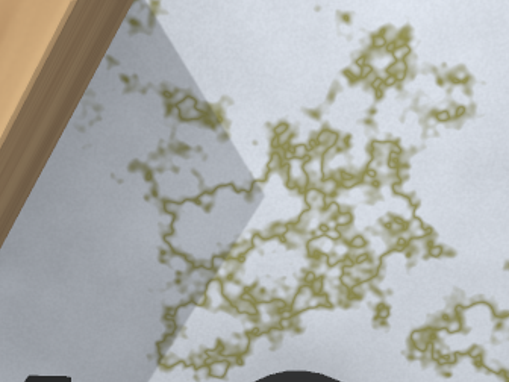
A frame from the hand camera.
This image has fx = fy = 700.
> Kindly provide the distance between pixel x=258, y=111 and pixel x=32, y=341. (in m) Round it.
Approximately 0.08m
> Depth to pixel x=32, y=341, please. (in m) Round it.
Approximately 0.17m
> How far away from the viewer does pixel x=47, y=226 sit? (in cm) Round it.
Approximately 16cm
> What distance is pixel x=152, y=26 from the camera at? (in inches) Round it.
Approximately 6in
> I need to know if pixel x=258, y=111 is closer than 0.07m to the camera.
No
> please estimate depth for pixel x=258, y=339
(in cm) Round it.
Approximately 17cm
